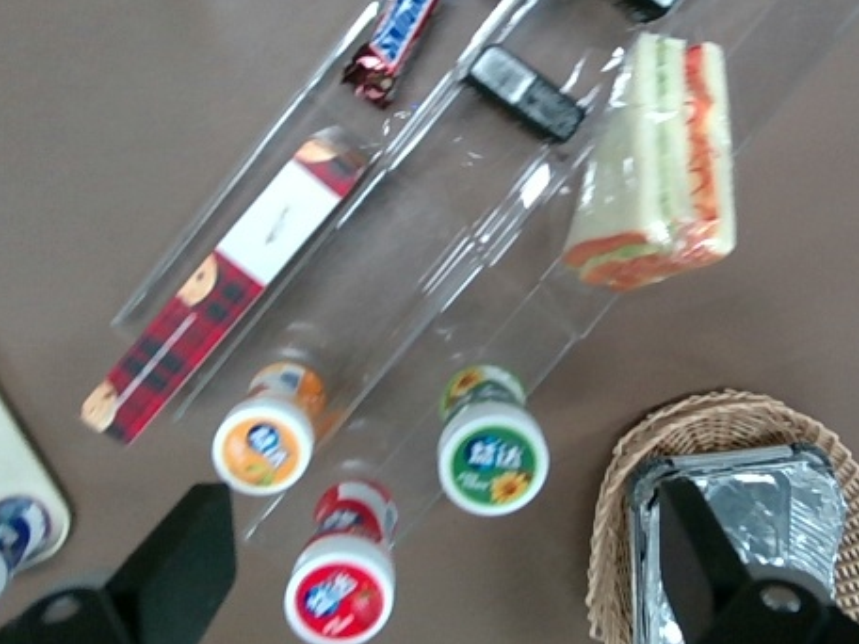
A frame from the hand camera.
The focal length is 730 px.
What does the arm have to do, in the gripper's frame, to bring its fingertips to the sandwich @ (660, 162)? Answer in cm. A rough figure will do. Say it as you would aloud.
right nine centimetres / up six centimetres / forward twenty centimetres

